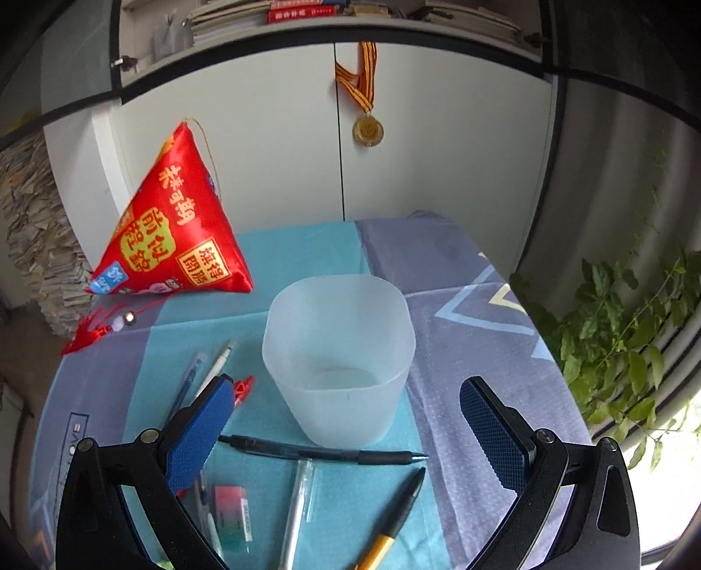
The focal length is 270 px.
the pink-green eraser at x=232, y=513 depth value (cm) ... 11.8
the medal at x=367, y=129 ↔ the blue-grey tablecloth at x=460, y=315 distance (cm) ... 40.9
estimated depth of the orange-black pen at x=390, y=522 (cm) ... 12.1
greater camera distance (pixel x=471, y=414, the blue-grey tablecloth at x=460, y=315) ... blue-grey tablecloth at x=460, y=315
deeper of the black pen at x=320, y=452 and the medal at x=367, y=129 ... medal
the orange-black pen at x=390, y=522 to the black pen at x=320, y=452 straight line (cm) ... 6.5
